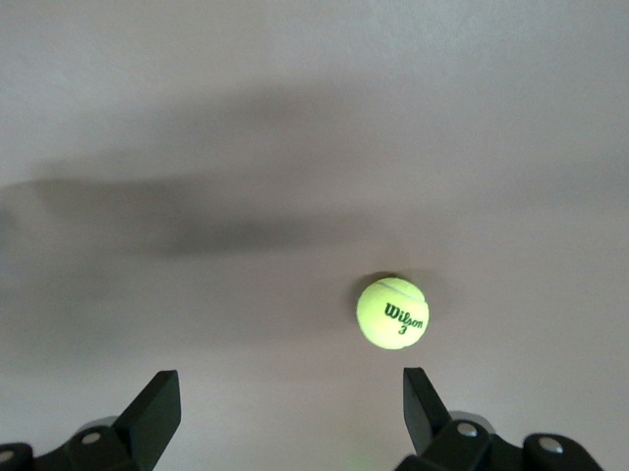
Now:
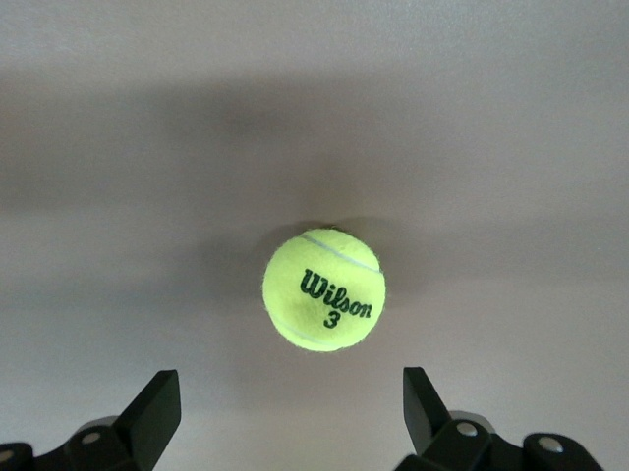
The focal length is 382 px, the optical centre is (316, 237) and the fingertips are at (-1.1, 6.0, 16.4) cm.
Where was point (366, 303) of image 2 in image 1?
[419, 320]
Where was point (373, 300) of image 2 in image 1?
[423, 318]
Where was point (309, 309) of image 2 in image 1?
[389, 325]
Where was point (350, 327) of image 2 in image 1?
[411, 334]
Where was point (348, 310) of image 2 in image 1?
[411, 324]
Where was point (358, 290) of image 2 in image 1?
[415, 313]
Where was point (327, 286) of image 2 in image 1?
[399, 312]
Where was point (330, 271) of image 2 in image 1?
[400, 303]
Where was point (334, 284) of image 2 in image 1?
[403, 310]
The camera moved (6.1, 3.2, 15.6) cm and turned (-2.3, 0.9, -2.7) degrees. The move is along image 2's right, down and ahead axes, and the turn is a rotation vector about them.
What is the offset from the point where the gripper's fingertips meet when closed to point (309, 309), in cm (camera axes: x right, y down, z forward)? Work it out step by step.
Match in image 1: (389, 325)
Lens distortion: small
With the camera's turn undone = (389, 325) rotated by (2.3, -0.9, 2.7) degrees = (378, 312)
Parallax in x = 378 - 309 = 69 px
Pixels from centre = 378 - 316 = 62 px
Depth = (focal length * move right - pixels from centre * move ahead) / parallax = (382 * 6.1 - 62 * 15.6) / 69 = (2330.2 - 967.2) / 69 = 1363 / 69 = 19.8 cm
Right of the camera = (x - centre x) * depth / focal length = (309 - 316) * 19.8 / 382 = -0.4 cm
Down from the camera = (y - centre y) * depth / focal length = (309 - 237) * 19.8 / 382 = 3.7 cm
Offset = (right, down, depth) - fingertips = (-0.4, 3.7, 19.8) - (-1.1, 6.0, 16.4) = (0.7, -2.3, 3.4) cm
Would the fingertips close on that exact spot? no
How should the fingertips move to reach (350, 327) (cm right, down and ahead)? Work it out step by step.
Match in image 1: (411, 334)
Lens distortion: small
With the camera's turn undone = (411, 334) rotated by (2.3, -0.9, 2.7) degrees = (400, 322)
Parallax in x = 400 - 350 = 50 px
Pixels from centre = 400 - 316 = 84 px
Depth = (focal length * move right - pixels from centre * move ahead) / parallax = (382 * 6.1 - 84 * 15.6) / 50 = (2330.2 - 1310.4) / 50 = 1019.8 / 50 = 20.4 cm
Right of the camera = (x - centre x) * depth / focal length = (350 - 316) * 20.4 / 382 = 1.8 cm
Down from the camera = (y - centre y) * depth / focal length = (327 - 237) * 20.4 / 382 = 4.8 cm
Offset = (right, down, depth) - fingertips = (1.8, 4.8, 20.4) - (-1.1, 6.0, 16.4) = (2.9, -1.2, 4.0) cm
Would the fingertips close on that exact spot? no
